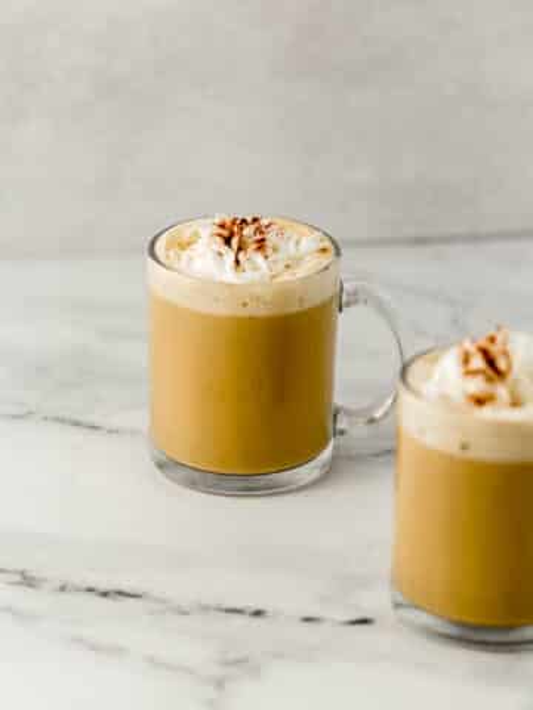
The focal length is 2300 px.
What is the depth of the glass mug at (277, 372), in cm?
97.0
